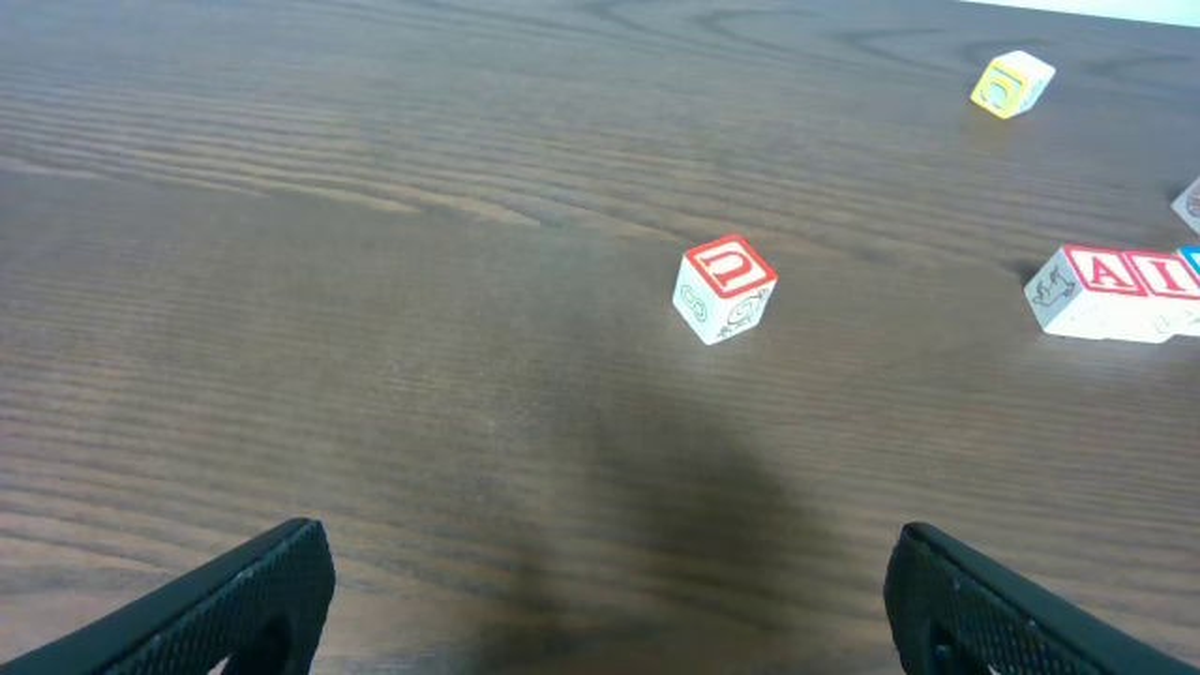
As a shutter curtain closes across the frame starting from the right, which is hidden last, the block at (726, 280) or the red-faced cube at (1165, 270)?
The block.
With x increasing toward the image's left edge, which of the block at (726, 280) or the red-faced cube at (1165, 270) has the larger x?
The block.
